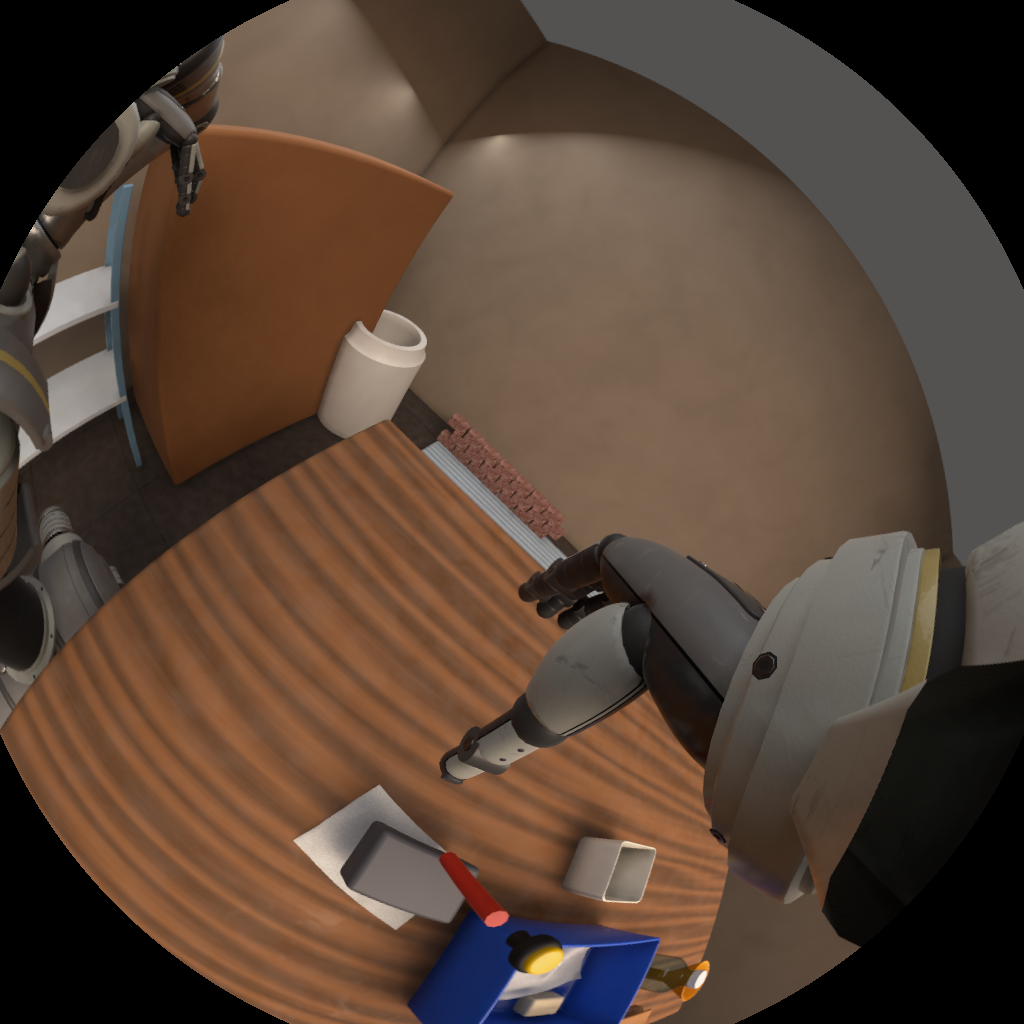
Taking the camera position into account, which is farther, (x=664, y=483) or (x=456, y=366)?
(x=456, y=366)

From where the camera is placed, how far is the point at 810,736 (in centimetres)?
1.9

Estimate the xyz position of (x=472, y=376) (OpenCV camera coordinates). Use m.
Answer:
(-0.229, -0.785, 1.833)

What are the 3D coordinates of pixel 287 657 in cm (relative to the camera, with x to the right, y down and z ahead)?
(-26.8, 17.4, 31.3)

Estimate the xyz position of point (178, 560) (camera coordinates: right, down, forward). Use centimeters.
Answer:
(-41.6, 6.1, 26.9)

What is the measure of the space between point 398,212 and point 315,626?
1.247 m

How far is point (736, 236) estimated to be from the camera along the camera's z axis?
0.922m

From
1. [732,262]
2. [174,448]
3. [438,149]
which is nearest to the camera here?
[174,448]

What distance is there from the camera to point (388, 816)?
0.265 m

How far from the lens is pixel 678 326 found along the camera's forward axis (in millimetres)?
1287

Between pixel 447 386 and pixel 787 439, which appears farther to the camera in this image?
pixel 447 386

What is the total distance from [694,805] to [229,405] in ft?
6.168

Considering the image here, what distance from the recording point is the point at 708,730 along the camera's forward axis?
0.137 feet

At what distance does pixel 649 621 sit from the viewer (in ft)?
0.225

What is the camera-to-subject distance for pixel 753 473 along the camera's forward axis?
1.470 metres

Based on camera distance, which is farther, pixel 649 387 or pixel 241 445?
pixel 649 387

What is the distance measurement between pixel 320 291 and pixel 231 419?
57.5cm

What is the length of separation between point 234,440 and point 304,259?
766 millimetres

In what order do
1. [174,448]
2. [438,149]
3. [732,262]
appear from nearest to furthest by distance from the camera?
1. [174,448]
2. [732,262]
3. [438,149]

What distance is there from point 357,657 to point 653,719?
0.645 metres

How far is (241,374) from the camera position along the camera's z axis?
819 millimetres

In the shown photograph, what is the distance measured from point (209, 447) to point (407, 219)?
1.115m

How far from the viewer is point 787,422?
1.262 m
